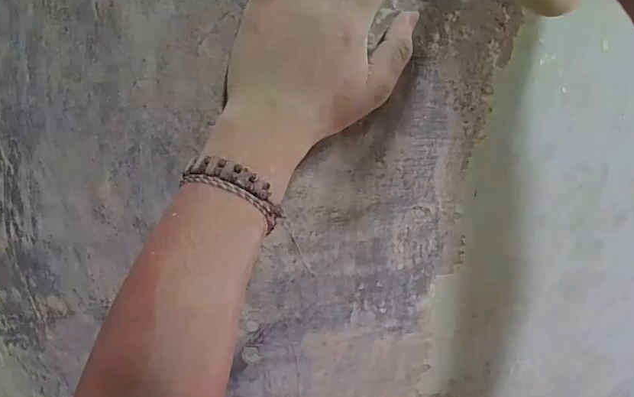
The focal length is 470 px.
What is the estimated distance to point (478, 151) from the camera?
1.124 feet

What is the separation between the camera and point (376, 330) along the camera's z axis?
40.9cm

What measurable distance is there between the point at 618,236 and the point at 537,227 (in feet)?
0.363

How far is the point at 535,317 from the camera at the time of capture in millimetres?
442

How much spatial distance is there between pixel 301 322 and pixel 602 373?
442 millimetres

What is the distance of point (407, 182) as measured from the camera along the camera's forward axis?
34.6cm

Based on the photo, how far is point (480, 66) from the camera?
31.2 centimetres

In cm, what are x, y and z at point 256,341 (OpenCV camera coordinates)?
(-5.5, 11.9, 39.0)

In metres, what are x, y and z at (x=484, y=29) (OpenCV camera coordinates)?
(0.111, -0.121, 0.300)

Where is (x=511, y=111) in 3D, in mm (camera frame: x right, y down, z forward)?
(143, -68, 330)

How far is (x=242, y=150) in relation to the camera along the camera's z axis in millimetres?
252

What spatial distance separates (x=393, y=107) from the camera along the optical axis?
316 millimetres

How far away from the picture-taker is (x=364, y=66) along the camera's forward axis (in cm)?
26.7

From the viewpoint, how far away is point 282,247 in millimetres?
354
